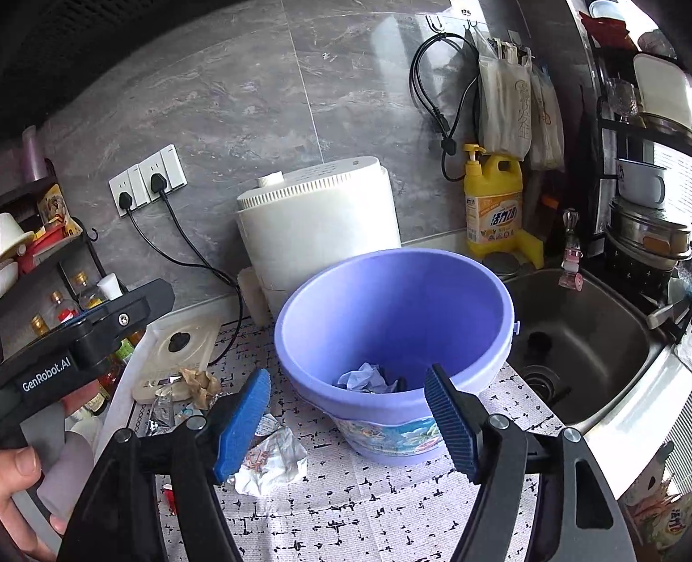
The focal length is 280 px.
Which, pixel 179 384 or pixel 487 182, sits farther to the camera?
pixel 487 182

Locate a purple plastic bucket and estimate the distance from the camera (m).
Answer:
(393, 343), 0.338 m

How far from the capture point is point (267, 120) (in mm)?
426

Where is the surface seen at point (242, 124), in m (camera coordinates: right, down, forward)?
(-0.187, -0.288, 0.419)

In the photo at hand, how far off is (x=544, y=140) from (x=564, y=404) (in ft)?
1.803

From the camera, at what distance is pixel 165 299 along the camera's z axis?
0.390 feet

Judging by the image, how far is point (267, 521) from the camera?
19.8 centimetres

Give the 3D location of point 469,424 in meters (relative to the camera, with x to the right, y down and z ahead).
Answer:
(0.038, 0.044, 0.071)

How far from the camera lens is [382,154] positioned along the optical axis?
492mm

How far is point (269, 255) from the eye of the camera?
318 millimetres

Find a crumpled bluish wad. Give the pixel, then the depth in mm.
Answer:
(362,378), 290 mm

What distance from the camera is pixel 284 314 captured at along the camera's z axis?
238mm

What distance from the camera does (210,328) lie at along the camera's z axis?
50.3 cm

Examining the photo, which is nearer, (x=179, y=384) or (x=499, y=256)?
(x=179, y=384)

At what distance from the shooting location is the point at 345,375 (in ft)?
1.017

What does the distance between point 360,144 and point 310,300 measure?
35.2 cm

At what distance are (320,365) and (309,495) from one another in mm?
151

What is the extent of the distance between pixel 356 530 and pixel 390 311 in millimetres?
252

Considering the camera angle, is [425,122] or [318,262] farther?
[425,122]
